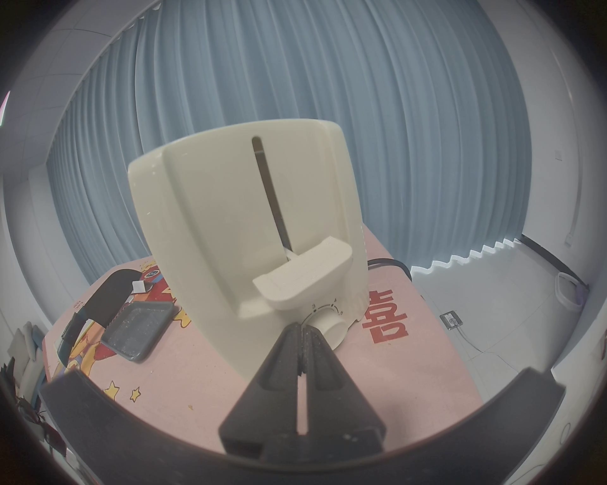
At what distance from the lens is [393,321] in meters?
0.132

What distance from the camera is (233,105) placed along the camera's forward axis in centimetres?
67.3

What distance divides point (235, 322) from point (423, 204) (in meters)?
1.188

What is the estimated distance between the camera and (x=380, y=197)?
0.894m

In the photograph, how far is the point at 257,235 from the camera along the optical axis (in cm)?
7.0

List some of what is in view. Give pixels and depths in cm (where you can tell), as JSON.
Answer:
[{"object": "round dial", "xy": [328, 322], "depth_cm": 9.4}, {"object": "black cable", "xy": [398, 263]}]

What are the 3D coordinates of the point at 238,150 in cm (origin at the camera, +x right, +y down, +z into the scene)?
(-2.6, -3.6, 5.7)

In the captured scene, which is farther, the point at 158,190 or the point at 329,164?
the point at 329,164

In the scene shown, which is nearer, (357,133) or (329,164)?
(329,164)

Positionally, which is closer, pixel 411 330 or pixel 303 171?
pixel 303 171

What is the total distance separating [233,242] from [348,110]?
3.167 ft

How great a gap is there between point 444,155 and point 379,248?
105.7 centimetres

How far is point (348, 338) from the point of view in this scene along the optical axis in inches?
5.09

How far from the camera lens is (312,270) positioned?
0.236 feet

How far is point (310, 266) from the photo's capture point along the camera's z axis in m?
0.074

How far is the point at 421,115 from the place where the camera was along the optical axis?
2.133ft

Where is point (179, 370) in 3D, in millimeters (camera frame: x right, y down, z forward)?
(-128, 133, 116)
